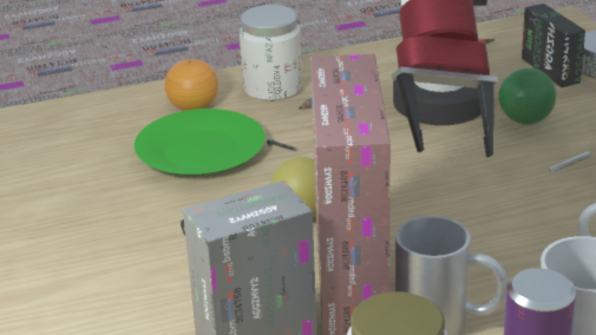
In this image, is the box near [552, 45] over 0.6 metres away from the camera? yep
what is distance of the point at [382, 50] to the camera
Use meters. Close to 1.62 metres.
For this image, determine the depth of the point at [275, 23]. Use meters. Approximately 1.46 metres.
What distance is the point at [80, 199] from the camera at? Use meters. About 1.32 metres.
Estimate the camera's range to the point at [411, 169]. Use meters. 1.35 metres or so.
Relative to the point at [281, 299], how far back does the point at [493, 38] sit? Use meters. 0.60 metres, approximately.
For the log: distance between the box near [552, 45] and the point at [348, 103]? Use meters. Roughly 0.54 metres.
